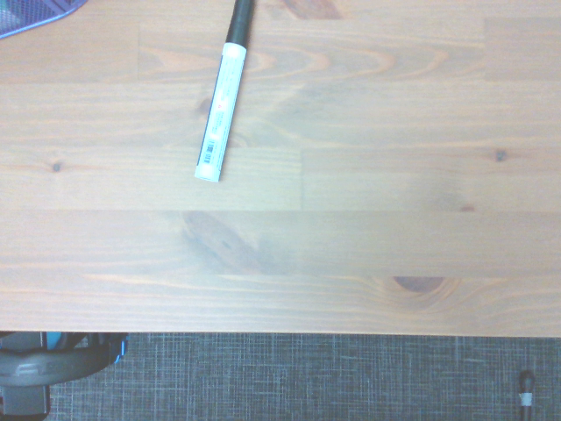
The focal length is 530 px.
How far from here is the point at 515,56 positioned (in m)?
0.393

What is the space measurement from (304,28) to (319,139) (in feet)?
0.281

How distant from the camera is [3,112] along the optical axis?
409mm

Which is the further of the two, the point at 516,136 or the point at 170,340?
the point at 170,340

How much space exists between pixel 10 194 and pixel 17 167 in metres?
0.021

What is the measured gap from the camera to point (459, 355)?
105.0 centimetres

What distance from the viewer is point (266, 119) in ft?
1.307

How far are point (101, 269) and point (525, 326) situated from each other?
1.018 feet

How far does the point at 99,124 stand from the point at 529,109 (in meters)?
0.318

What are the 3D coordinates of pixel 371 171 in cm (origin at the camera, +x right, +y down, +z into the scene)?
(6.6, -2.5, 39.2)

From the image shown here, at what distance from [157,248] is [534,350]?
35.98 inches

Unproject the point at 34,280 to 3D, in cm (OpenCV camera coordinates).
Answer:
(-18.5, 5.6, 40.2)

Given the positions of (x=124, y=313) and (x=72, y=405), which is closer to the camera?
(x=124, y=313)

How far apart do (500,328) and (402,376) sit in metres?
0.715

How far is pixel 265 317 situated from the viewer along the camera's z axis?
390 millimetres

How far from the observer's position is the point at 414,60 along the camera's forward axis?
0.396 m

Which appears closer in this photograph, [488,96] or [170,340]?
[488,96]

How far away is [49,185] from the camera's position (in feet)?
1.327

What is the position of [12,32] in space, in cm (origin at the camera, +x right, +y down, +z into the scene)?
(-20.5, -13.2, 40.8)

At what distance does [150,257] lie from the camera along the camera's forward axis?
39.7 cm

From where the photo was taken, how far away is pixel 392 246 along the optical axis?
0.388m
